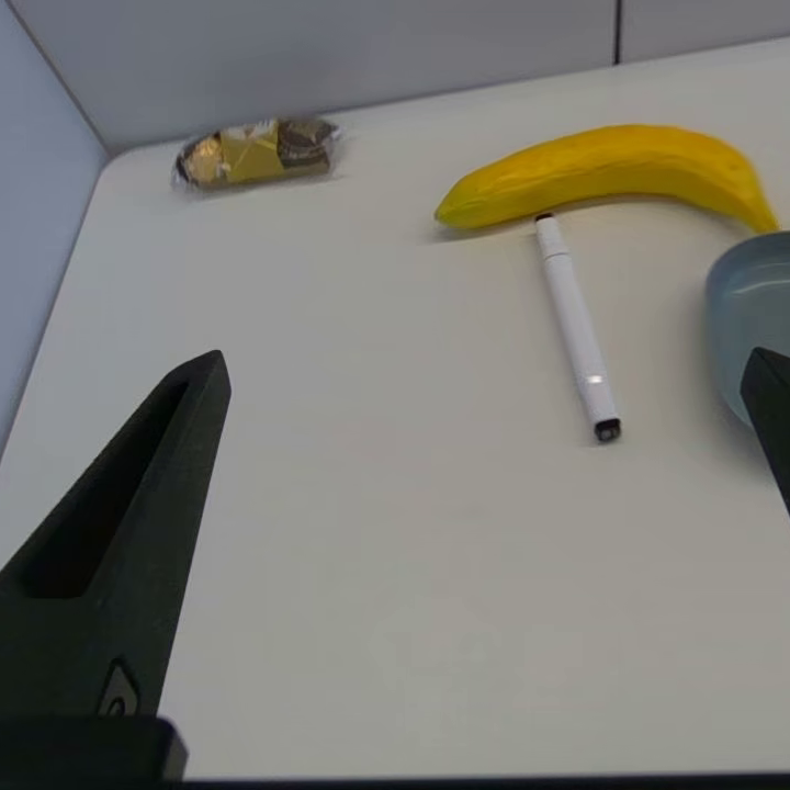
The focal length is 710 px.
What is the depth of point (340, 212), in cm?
48.9
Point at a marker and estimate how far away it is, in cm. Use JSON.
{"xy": [575, 322], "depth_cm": 39.2}
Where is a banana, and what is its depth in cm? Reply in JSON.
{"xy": [613, 160], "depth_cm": 42.3}
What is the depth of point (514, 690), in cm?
30.5
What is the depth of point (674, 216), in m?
0.432
